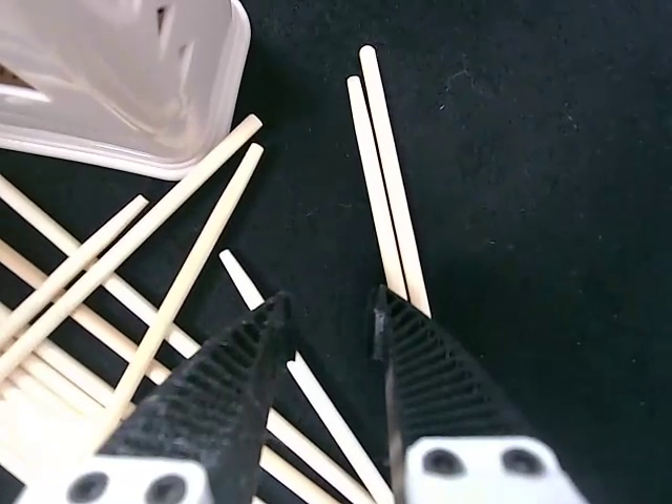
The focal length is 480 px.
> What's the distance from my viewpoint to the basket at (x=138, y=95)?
Somewhere near 113 mm.
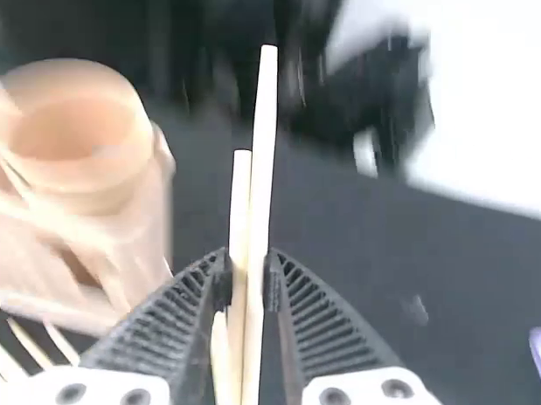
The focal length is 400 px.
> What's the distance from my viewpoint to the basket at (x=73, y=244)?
Somewhere near 245 mm.
